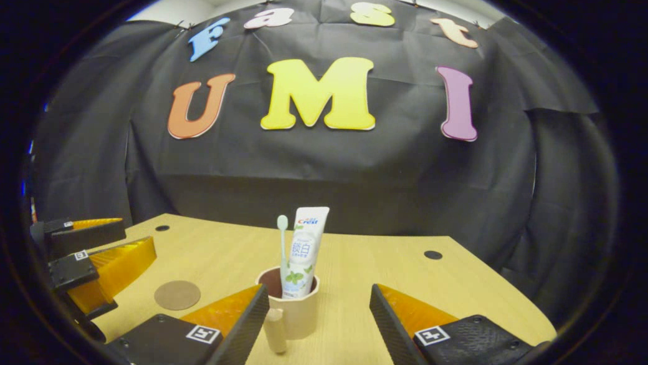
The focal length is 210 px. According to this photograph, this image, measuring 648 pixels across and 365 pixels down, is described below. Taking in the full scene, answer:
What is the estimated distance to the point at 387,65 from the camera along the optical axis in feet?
1.853

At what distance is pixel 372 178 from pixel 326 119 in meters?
0.249

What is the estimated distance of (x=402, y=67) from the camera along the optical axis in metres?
0.557

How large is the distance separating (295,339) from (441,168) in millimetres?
627

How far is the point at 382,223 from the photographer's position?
60.8 cm

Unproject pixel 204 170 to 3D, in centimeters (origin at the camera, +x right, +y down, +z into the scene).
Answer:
(-41.6, -5.8, 61.4)

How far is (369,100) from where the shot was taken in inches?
22.76

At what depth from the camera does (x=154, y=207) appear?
629 mm

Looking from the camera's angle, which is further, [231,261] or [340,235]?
[340,235]

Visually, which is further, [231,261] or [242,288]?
[231,261]

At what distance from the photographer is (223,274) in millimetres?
323

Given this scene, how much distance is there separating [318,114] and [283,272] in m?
0.532

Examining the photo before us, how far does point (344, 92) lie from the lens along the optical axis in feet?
1.926

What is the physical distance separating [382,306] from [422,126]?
1.972 feet

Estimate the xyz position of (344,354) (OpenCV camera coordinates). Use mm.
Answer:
(29, 245, 163)

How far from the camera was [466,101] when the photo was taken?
507 mm

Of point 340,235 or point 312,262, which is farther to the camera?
point 340,235

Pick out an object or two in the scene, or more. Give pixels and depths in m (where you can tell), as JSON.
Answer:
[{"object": "beige cup", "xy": [295, 313], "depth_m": 0.172}, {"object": "wooden desk", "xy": [356, 272], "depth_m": 0.374}, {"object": "pale green toothbrush", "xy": [283, 241]}, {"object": "round brown coaster", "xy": [177, 295], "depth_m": 0.225}]
